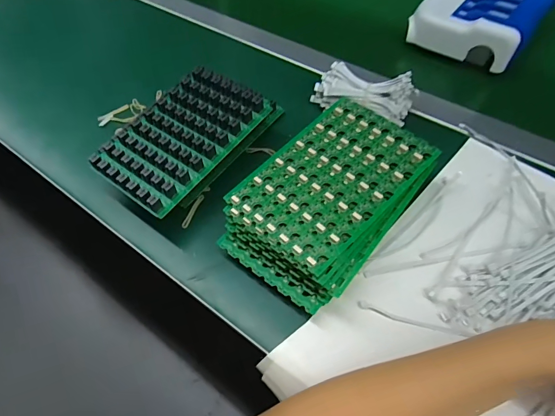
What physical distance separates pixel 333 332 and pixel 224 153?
0.729ft

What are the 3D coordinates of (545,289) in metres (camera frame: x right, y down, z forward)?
(0.239, 0.077, 0.365)

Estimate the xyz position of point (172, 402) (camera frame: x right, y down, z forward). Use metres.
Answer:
(-0.290, 0.542, 0.965)

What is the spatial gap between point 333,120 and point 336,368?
0.256 metres

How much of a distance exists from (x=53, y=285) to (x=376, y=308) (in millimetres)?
1125

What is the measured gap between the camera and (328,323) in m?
0.360

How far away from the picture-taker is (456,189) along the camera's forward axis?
434 millimetres

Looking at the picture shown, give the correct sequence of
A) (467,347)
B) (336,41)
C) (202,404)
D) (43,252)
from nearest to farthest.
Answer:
(467,347) → (202,404) → (336,41) → (43,252)

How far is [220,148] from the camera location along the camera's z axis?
0.422 meters

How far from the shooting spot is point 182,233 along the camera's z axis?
418mm

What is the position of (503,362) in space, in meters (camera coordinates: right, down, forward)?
(0.156, 0.109, 0.273)

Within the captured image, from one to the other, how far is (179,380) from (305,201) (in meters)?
0.844

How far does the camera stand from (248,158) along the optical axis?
47.7 cm

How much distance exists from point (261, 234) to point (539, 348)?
220 mm

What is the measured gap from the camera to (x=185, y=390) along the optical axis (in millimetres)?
971

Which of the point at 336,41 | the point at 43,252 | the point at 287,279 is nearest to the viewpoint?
the point at 287,279

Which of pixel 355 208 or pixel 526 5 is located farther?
pixel 526 5

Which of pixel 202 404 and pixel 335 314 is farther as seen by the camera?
pixel 202 404

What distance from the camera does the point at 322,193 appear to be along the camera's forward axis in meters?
0.370

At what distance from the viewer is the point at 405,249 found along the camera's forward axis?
398 mm

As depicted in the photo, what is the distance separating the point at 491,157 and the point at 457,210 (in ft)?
0.292

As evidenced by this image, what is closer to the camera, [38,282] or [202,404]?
[202,404]

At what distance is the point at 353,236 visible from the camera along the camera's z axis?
1.147ft
